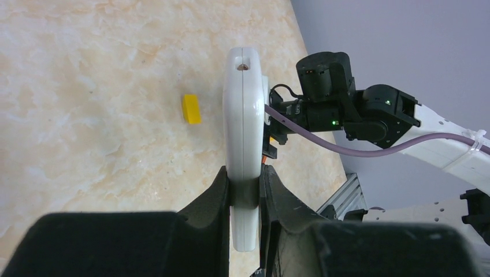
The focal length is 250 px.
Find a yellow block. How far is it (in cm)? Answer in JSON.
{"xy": [189, 101], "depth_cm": 44.6}
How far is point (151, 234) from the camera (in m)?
0.032
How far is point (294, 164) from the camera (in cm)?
64.8
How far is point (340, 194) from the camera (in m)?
0.777
